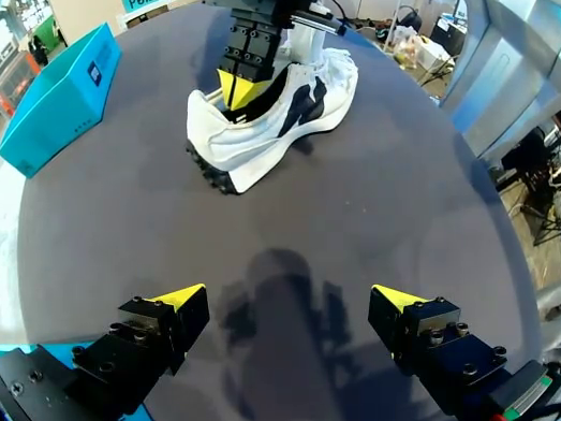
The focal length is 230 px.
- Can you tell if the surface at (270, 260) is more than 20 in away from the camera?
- no
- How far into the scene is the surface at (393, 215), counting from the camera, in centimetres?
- 25.7 cm
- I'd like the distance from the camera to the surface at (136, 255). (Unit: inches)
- 9.5 in
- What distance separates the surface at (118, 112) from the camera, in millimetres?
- 339 mm
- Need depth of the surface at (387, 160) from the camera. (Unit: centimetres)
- 28.5 cm
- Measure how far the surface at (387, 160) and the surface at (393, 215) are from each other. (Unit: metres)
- 0.081 m
